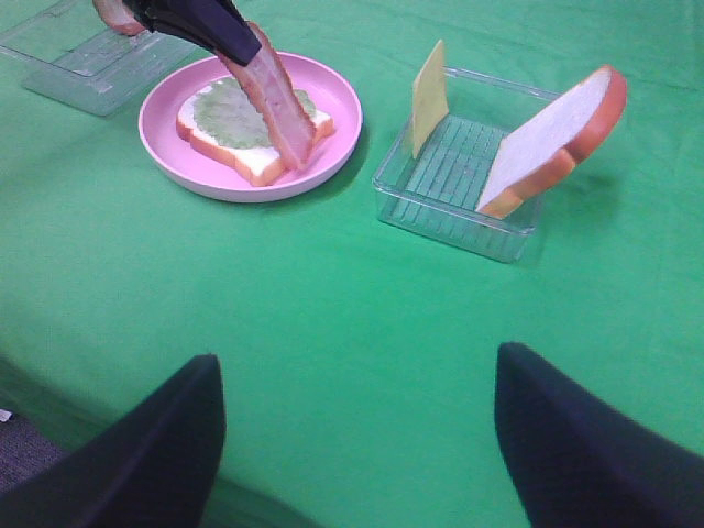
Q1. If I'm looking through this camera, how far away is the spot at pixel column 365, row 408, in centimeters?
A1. Around 36.7 centimeters

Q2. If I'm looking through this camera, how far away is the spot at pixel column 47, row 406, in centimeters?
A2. Around 40.9 centimeters

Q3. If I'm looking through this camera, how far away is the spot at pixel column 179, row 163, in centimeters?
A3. Around 49.9 centimeters

